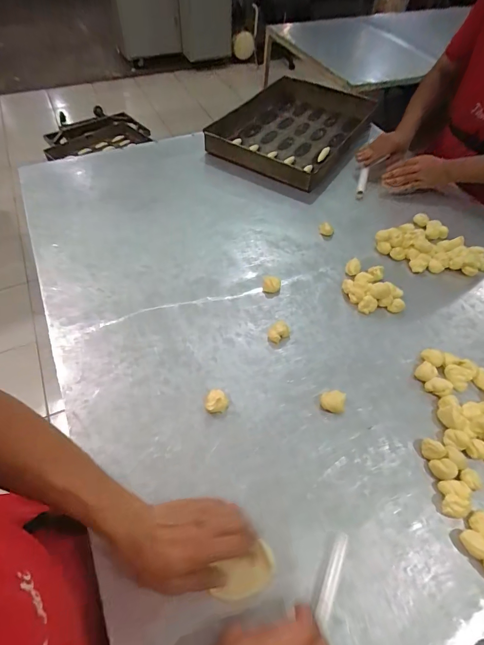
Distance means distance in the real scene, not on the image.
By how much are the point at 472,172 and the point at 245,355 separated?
781mm

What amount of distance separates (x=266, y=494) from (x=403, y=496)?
201 millimetres

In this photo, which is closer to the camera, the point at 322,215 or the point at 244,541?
the point at 244,541

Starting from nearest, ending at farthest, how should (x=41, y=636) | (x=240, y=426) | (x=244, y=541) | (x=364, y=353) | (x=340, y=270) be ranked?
(x=41, y=636) < (x=244, y=541) < (x=240, y=426) < (x=364, y=353) < (x=340, y=270)

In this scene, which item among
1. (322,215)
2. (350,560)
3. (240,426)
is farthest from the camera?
(322,215)

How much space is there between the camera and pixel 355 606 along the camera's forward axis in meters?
0.430

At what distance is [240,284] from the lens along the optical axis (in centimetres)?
72.9

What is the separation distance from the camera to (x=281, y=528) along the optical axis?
0.478 m

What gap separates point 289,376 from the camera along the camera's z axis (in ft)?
2.022

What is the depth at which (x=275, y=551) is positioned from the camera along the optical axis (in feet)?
1.511

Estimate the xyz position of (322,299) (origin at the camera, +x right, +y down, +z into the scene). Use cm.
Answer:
(16.8, -4.8, 72.0)

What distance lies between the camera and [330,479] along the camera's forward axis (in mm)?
518

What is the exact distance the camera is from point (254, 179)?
0.961 metres

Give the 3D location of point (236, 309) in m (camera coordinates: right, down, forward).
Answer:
(-0.011, -0.027, 0.701)

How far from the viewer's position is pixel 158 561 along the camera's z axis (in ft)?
1.286

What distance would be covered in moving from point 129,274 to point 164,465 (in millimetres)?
411

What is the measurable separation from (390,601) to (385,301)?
0.484m

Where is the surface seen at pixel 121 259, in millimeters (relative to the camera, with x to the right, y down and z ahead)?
(-269, -141, 774)

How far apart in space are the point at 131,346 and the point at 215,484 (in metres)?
0.285

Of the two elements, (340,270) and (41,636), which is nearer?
(41,636)

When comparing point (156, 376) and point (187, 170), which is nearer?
point (156, 376)

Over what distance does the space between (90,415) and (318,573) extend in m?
0.398

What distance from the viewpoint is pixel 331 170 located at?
3.191 ft
